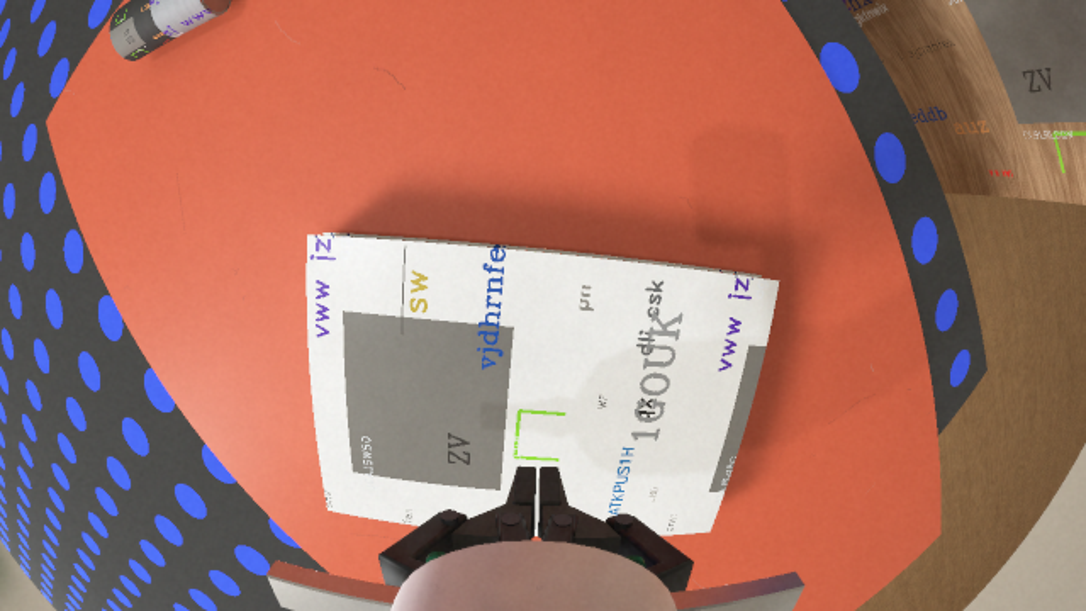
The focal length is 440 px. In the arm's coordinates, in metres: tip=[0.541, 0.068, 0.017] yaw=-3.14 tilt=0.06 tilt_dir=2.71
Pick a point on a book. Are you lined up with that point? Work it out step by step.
Book: pixel (528, 377)
Where the gripper would land: (532, 416)
Gap right in the image ~ -0.002 m
Gap up in the image ~ 0.017 m
Image right, in the arm's axes = (cos(yaw), sin(yaw)) = (cos(-3.14), sin(-3.14)) = (-1.000, -0.002)
Image up, in the arm's axes = (-sin(yaw), cos(yaw)) = (0.002, -1.000)
Move = gap right * image right + gap up * image up = -0.002 * (-1.000, -0.002) + 0.017 * (0.002, -1.000) = (0.002, -0.017) m
Target = tip + move = (0.541, 0.068) + (0.002, -0.017) = (0.543, 0.051) m
Length of the move = sqrt(0.002**2 + (-0.017)**2) = 0.017 m
Lined up (within 0.02 m)? 0.017 < 0.02, so yes
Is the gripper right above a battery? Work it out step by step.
Battery: pixel (158, 22)
Where the gripper would land: (532, 416)
Gap right in the image ~ -0.177 m
Gap up in the image ~ 0.177 m
Image right, in the arm's axes = (cos(yaw), sin(yaw)) = (cos(-3.14), sin(-3.14)) = (-1.000, -0.002)
Image up, in the arm's axes = (-sin(yaw), cos(yaw)) = (0.002, -1.000)
Move = gap right * image right + gap up * image up = -0.177 * (-1.000, -0.002) + 0.177 * (0.002, -1.000) = (0.177, -0.177) m
Target = tip + move = (0.541, 0.068) + (0.177, -0.177) = (0.718, -0.109) m
Length of the move = sqrt(0.177**2 + (-0.177)**2) = 0.250 m
Lined up (within 0.02 m)? 0.250 >= 0.02, so no
